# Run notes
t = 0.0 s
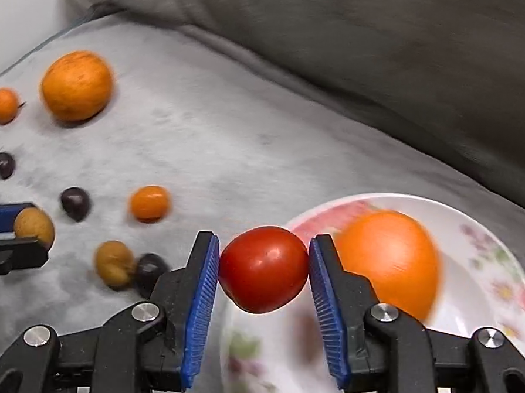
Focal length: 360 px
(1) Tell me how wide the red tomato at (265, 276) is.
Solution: 3.3 centimeters.
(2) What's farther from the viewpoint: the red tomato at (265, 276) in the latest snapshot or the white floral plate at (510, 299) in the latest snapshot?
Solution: The white floral plate.
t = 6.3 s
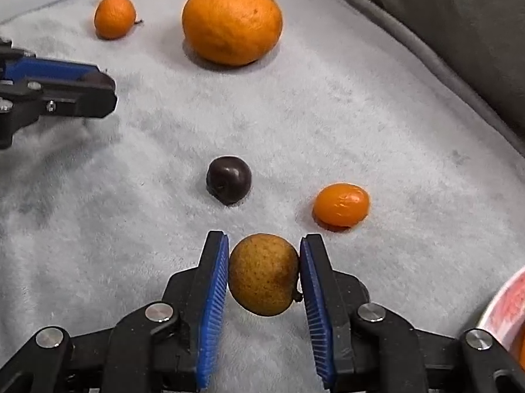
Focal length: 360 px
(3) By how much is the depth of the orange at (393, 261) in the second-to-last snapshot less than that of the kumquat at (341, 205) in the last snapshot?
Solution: 2.9 centimeters.
